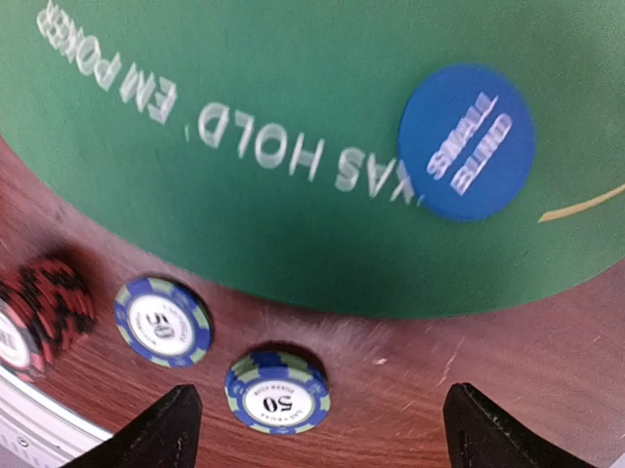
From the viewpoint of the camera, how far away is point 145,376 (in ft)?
0.399

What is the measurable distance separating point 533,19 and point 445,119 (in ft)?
0.180

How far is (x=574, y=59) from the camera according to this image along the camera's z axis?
85 mm

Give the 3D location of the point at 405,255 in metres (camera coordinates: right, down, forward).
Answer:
(0.029, 0.008, 0.105)

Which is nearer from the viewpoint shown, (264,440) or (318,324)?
(318,324)

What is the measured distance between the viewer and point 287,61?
0.280ft

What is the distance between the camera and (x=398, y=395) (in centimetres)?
12.8

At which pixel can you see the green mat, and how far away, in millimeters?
(244,107), 89 millimeters

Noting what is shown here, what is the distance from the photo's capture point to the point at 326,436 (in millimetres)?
135

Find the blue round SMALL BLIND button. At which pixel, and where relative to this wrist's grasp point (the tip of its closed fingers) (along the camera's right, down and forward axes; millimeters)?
[467,142], offset (43, -81, -2)

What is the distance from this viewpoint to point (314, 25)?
0.270 ft

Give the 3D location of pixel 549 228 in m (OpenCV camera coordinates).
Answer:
(0.088, -0.001, 0.105)

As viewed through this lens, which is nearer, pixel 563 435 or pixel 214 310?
pixel 214 310

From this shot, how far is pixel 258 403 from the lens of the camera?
11.5 centimetres

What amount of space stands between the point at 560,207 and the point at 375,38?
0.090 meters

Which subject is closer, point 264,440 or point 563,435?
point 264,440

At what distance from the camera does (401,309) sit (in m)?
0.112

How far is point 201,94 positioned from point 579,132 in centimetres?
13.2

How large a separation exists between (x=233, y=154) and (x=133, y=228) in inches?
1.69
